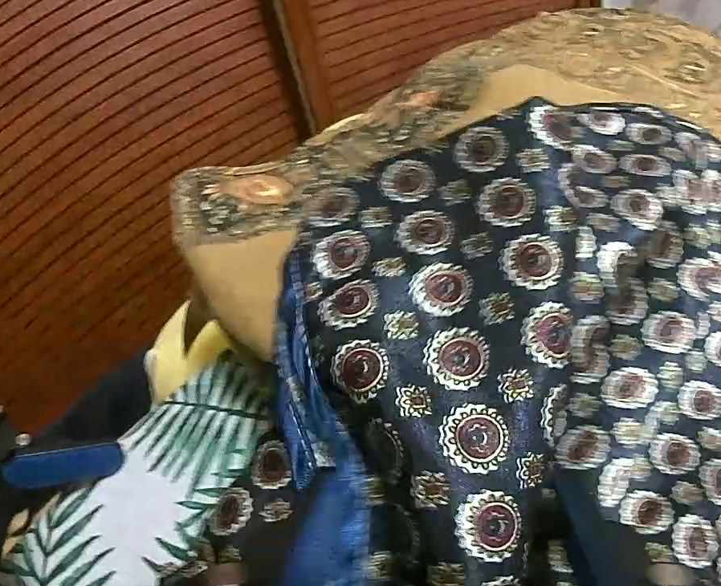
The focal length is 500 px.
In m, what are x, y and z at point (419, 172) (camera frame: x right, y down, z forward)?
(0.018, -0.039, 0.162)

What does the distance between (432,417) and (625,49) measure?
22.9 cm

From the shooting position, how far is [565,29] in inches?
10.07

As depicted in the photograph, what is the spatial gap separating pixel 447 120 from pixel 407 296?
0.112m

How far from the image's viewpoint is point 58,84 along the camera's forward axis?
19.75 inches

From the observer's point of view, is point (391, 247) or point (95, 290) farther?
point (95, 290)

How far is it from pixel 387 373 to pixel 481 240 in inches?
1.99

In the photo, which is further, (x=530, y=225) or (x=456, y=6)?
(x=456, y=6)

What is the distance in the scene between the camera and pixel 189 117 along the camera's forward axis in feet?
2.096

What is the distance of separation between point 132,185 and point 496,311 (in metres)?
0.625

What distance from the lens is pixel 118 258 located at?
0.664 metres

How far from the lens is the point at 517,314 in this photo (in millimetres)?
137

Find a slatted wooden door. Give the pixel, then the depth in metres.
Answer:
(91, 89), 0.536 metres

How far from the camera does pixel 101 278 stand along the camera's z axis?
0.658m

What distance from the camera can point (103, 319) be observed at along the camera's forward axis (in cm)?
68.5

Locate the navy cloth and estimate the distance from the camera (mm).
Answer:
(492, 370), 131 mm

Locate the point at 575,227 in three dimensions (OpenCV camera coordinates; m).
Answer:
(0.066, -0.022, 0.149)

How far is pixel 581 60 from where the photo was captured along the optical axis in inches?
8.90

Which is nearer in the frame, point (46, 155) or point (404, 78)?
point (46, 155)
